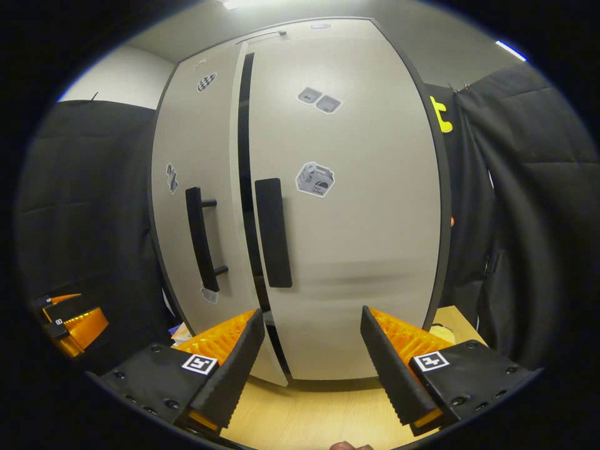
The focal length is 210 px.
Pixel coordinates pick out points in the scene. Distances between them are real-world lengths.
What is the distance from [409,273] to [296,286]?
0.15 m

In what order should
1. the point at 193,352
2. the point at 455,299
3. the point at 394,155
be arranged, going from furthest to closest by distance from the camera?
the point at 455,299
the point at 394,155
the point at 193,352

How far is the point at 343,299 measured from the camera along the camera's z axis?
0.25 meters

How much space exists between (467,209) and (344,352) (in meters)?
0.96

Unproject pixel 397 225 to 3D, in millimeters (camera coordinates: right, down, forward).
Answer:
(119, 0, 224)

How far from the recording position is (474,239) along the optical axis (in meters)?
0.71

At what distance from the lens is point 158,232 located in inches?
12.29

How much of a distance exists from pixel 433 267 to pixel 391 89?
29.0cm

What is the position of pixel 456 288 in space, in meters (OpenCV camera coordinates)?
(0.808, 0.371, 0.751)

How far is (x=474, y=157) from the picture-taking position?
69.6 centimetres

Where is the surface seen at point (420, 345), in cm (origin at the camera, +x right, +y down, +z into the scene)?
(6.3, 7.2, 7.3)

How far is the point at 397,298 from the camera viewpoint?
0.780ft

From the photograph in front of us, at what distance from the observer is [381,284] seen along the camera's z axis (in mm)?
238

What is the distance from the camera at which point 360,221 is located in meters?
0.23

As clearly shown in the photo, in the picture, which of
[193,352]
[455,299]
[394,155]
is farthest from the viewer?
[455,299]

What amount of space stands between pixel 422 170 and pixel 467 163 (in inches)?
36.63

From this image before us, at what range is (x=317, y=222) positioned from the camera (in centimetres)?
23.4

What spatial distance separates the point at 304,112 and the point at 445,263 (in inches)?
11.69

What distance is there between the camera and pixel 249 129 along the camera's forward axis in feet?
0.73

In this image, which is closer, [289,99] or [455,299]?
[289,99]

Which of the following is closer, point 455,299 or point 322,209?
point 322,209

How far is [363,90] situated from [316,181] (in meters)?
0.16
